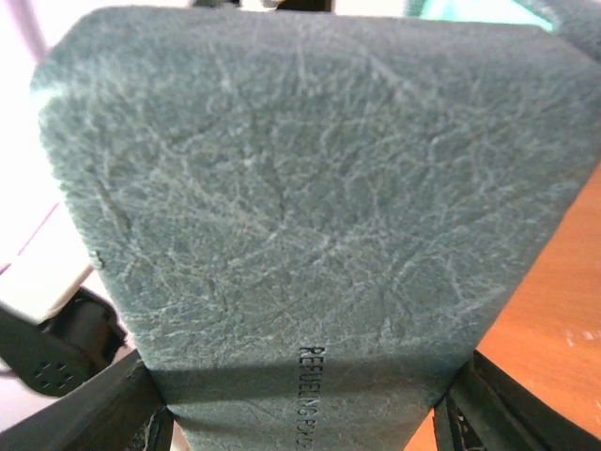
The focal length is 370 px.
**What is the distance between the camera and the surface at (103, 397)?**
Maybe 6.0 cm.

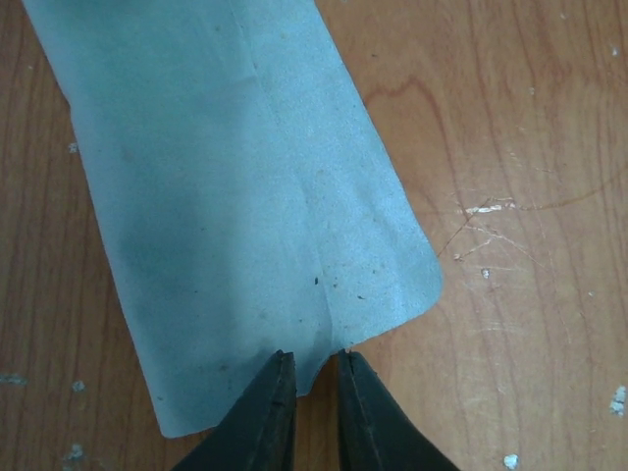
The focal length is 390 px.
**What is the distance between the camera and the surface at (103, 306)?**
Maybe 10.2 cm.

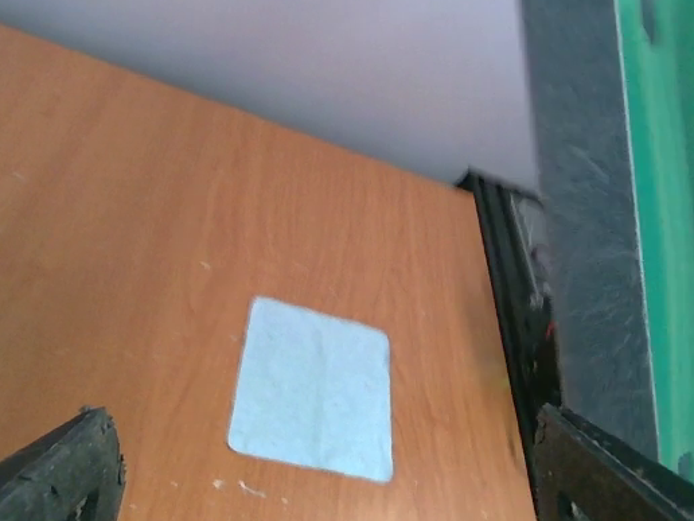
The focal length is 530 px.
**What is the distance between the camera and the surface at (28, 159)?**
Maybe 45.3 cm.

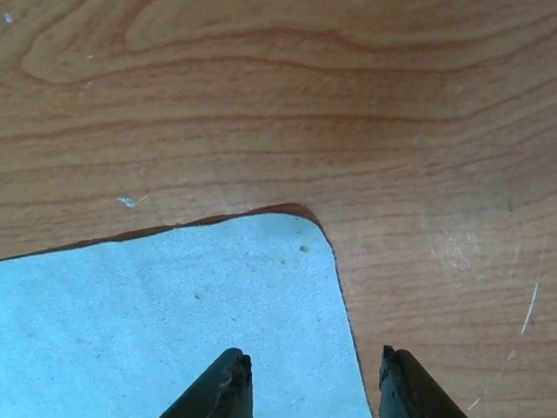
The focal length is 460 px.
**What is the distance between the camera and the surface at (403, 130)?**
Maybe 10.3 cm.

